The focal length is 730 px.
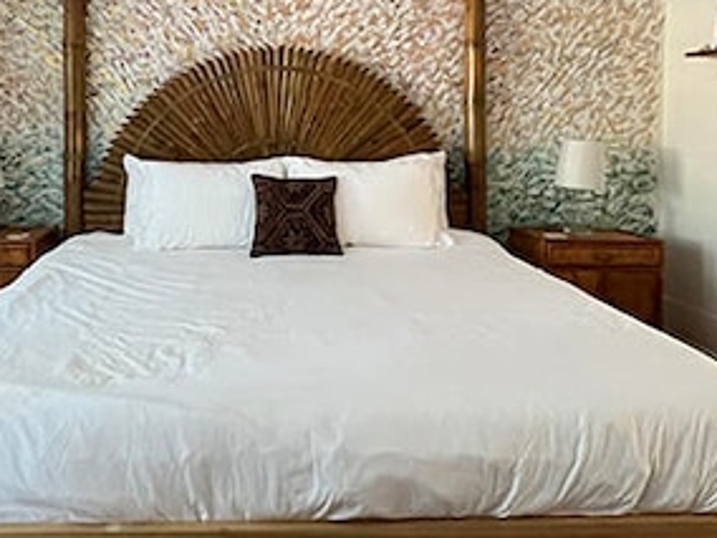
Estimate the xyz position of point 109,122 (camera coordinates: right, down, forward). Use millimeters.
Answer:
(-1272, -745, 3497)

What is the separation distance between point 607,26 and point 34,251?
3.06m

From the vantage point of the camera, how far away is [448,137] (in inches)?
149

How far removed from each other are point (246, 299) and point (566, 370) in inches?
37.5

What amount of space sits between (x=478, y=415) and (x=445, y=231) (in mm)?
1830

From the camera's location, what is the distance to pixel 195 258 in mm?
2813

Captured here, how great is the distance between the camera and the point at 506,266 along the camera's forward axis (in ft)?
9.33

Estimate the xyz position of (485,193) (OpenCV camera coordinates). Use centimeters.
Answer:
(62, -41, 381)

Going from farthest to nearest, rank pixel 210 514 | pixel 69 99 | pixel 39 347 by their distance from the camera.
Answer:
pixel 69 99 > pixel 39 347 > pixel 210 514

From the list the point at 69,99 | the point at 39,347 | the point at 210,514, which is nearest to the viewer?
the point at 210,514

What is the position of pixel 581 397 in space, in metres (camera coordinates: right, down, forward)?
(0.43, 0.24, 1.60)

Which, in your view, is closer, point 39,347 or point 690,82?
point 39,347

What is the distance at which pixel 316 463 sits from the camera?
146 cm

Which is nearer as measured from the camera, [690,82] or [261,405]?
[261,405]

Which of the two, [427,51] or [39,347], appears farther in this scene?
[427,51]

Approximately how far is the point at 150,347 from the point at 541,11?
287 centimetres

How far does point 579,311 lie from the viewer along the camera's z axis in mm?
2207

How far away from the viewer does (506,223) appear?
3.93m

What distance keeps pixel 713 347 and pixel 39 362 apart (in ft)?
10.6

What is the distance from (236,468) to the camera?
144 cm

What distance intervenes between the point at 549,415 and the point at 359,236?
1675mm

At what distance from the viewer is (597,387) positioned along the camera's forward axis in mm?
1641

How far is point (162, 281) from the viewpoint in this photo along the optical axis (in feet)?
8.02
